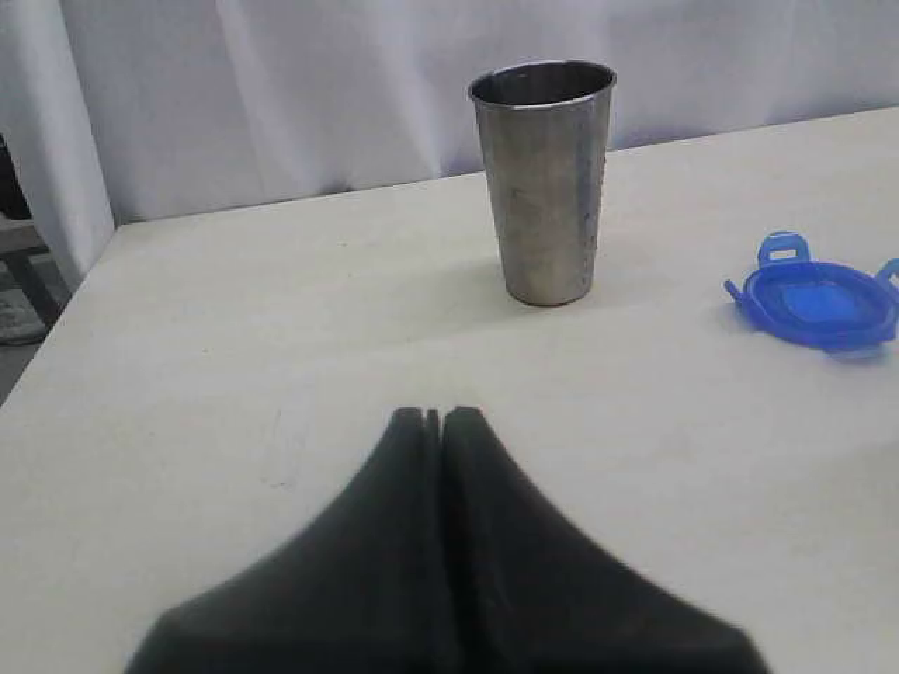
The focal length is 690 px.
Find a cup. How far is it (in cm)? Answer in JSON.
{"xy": [541, 113], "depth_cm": 38.1}
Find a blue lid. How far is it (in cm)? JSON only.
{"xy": [822, 305], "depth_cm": 42.3}
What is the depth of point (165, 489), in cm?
37.4
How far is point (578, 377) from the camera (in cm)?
40.3
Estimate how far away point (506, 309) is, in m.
0.472
